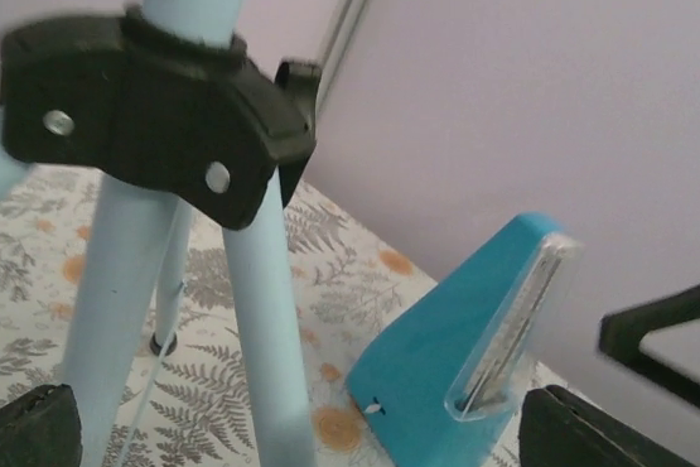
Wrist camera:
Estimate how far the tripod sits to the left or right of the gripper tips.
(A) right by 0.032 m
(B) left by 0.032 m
(B) left by 0.032 m
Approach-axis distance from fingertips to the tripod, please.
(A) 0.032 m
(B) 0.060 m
(A) 0.032 m
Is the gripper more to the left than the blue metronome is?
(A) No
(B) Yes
(B) Yes
